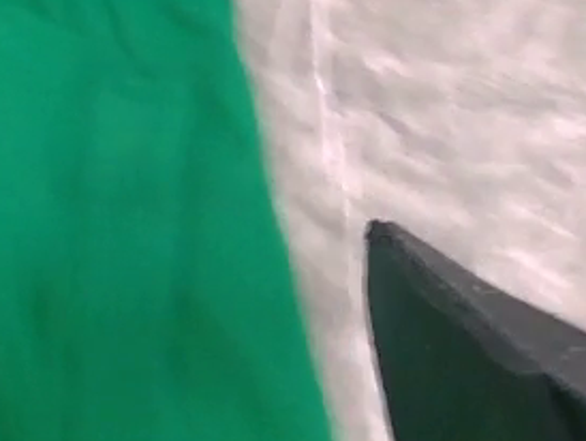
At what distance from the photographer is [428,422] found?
117 millimetres

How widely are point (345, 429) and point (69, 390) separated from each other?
0.119m

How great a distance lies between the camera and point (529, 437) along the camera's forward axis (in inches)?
3.32

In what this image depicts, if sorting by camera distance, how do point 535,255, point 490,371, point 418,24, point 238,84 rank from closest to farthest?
point 490,371 < point 238,84 < point 418,24 < point 535,255

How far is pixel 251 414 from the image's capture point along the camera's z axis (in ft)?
1.088

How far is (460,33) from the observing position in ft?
1.258

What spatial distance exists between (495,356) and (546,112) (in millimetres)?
331

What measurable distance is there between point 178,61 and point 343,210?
0.095 metres

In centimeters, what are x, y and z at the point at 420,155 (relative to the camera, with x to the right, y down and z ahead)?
(5.4, -2.9, 37.4)

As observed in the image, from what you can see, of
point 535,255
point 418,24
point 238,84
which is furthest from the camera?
point 535,255

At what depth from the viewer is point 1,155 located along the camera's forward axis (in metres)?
0.291

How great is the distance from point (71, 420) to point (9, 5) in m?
0.153

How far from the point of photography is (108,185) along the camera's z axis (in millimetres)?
307

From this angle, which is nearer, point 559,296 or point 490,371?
point 490,371

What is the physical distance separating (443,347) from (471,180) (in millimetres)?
284

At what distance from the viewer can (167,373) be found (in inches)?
12.43

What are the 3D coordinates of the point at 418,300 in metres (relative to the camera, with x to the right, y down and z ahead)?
(0.017, 0.011, 0.121)

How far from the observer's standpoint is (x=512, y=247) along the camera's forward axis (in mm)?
394

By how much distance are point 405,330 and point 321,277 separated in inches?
8.90

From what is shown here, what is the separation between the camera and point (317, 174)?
353 mm

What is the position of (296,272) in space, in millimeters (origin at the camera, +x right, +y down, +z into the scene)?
(0, 21, 348)
